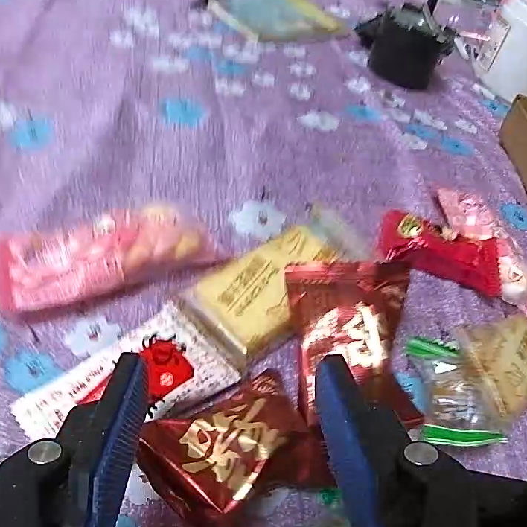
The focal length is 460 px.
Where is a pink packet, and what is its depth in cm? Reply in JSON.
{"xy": [97, 264], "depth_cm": 17.0}
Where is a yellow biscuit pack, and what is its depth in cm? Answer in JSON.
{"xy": [253, 298], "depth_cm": 17.8}
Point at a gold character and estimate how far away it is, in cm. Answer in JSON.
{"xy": [231, 446], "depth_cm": 12.3}
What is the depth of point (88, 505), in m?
0.068
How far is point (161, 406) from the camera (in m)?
0.142
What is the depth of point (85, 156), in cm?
22.1
